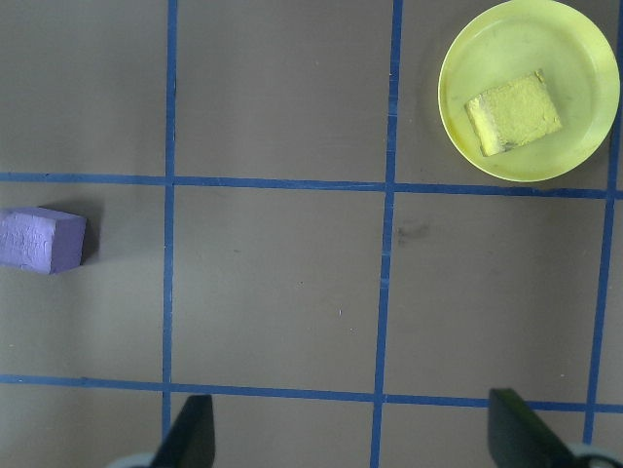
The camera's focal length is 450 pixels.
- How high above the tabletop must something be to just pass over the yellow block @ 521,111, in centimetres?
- 6.6 cm
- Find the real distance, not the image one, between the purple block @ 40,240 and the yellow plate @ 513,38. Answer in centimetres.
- 52.7 cm
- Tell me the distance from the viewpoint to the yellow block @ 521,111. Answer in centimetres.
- 41.5 cm
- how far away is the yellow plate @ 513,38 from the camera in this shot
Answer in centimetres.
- 46.8 cm
